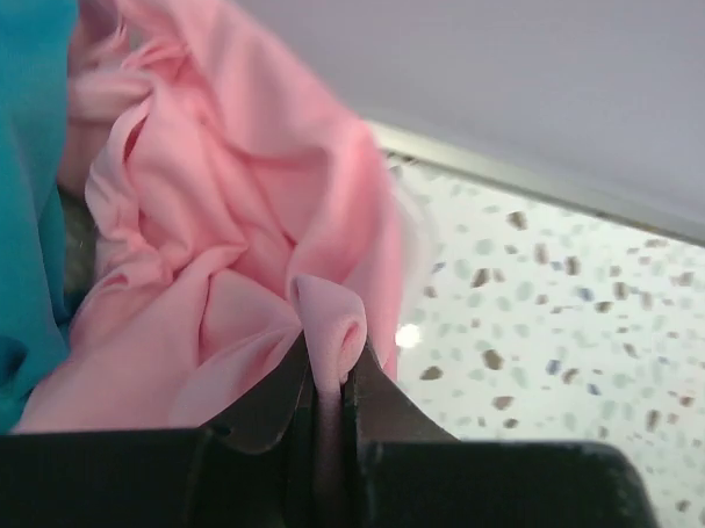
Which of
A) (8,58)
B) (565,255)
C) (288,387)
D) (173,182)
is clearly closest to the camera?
(288,387)

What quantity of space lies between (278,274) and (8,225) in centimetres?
11.6

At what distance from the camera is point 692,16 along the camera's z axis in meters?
0.526

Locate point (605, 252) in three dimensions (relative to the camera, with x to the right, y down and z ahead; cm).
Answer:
(25.6, -1.2, 44.9)

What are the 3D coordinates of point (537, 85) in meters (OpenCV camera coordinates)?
(0.175, -0.169, 0.421)

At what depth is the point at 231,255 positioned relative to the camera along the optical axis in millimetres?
240

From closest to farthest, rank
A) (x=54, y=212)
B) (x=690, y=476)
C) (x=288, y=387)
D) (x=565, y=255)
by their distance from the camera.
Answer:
(x=288, y=387) < (x=54, y=212) < (x=565, y=255) < (x=690, y=476)

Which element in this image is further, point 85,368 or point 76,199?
point 76,199

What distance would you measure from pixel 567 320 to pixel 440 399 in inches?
6.09

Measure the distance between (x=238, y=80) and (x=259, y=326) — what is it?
0.120 meters

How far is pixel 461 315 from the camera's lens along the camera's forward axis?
37.6cm

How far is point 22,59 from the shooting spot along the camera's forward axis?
0.177 meters

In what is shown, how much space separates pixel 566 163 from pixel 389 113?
19.3 centimetres

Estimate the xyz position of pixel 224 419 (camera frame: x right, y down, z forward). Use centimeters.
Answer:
(-2.2, 2.6, 7.7)

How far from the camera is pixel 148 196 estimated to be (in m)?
0.223

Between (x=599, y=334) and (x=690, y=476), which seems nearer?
(x=599, y=334)

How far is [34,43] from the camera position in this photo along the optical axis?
17.9cm

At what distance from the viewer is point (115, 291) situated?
0.724 feet

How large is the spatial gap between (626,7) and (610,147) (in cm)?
16.7

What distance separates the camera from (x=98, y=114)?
0.696 feet

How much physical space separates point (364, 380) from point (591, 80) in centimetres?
47.6

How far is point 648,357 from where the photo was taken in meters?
0.461

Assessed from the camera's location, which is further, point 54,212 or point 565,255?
point 565,255
